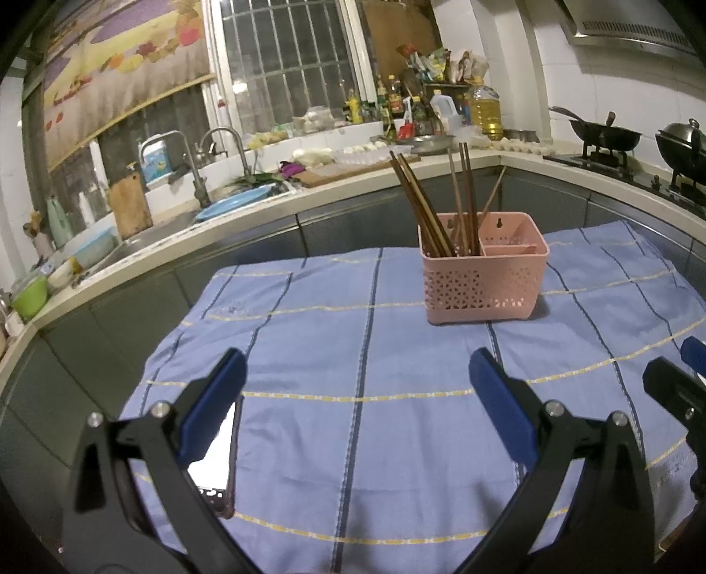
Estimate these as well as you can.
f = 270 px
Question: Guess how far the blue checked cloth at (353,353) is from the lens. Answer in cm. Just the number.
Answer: 33.1

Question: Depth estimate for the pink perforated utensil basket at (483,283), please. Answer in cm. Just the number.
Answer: 30.2

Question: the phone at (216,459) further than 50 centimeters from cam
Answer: No.

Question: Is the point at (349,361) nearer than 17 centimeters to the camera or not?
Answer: No.

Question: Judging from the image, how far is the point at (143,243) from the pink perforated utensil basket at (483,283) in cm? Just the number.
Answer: 104.8

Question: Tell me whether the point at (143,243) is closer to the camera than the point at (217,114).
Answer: Yes.

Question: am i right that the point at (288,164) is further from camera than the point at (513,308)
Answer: Yes.

